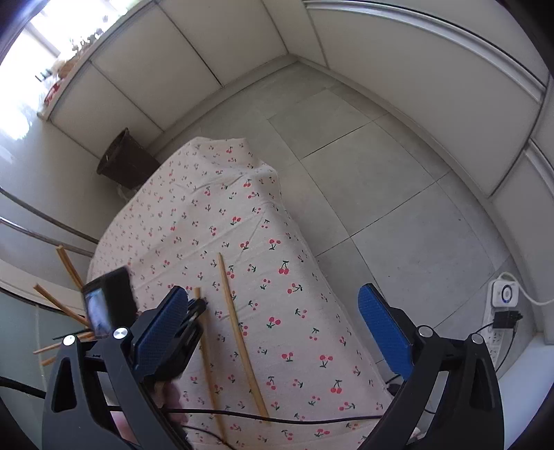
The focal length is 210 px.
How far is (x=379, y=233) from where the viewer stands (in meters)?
0.469

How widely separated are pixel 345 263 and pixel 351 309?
0.361 feet

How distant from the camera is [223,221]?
1.043 feet

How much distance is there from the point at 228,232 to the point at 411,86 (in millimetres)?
536

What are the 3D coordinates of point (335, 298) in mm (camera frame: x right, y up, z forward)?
(78, -88, 254)

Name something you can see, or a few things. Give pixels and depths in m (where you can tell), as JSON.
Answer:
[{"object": "gripped chopstick", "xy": [206, 347], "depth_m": 0.249}, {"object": "black cable", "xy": [282, 420]}, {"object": "loose chopstick", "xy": [237, 330], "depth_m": 0.240}, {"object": "power strip", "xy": [495, 341]}]

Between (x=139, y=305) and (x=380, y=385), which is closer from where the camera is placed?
(x=380, y=385)

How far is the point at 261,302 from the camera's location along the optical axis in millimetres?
246

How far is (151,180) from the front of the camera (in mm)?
459

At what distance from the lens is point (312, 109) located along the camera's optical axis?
71.7 centimetres

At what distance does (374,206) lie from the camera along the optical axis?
497 millimetres

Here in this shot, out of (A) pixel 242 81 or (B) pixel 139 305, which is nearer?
(B) pixel 139 305

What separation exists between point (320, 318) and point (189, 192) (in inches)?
11.94

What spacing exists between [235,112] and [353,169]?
0.679 m

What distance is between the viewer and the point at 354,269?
1.523ft

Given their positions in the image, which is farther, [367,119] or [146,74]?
[146,74]

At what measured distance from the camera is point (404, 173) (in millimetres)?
491

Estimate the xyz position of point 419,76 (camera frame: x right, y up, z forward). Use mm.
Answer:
(327, 343, 301)
